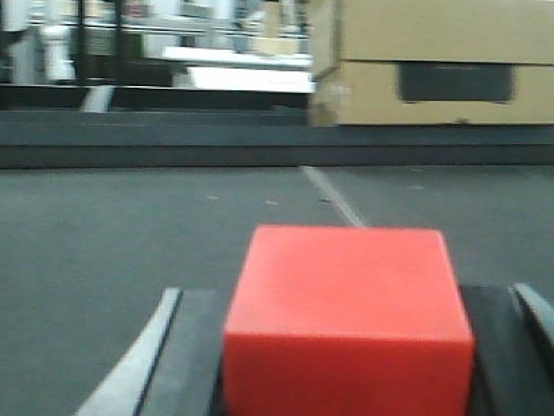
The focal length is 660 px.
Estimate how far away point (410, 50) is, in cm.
123.6
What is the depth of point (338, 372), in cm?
8.8
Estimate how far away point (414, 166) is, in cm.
125.2
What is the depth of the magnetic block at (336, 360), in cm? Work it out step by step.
Actual span ~ 3.3 cm
Edges: (223, 360), (471, 360)
Span in pixels = 471 - 223 = 248 px
Distance from the camera = focal length * actual span / span in pixels = 660 * 3.3 / 248 = 8.8 cm
